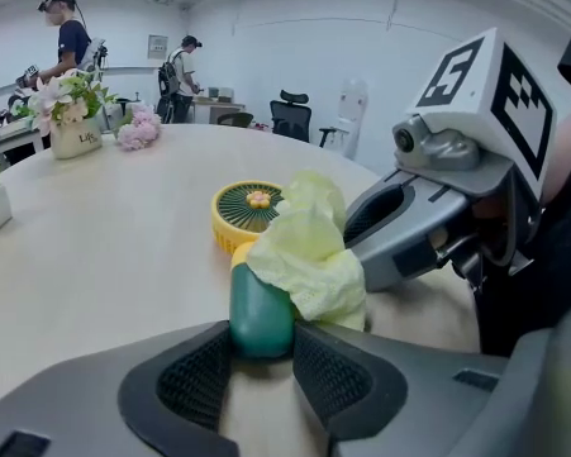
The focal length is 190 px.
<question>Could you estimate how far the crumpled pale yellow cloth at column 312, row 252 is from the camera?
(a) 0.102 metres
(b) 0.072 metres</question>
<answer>a</answer>
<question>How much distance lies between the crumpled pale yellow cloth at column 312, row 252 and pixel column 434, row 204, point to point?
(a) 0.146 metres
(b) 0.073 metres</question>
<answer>b</answer>
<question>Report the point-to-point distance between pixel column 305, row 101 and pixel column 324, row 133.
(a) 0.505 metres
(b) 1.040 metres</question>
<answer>a</answer>
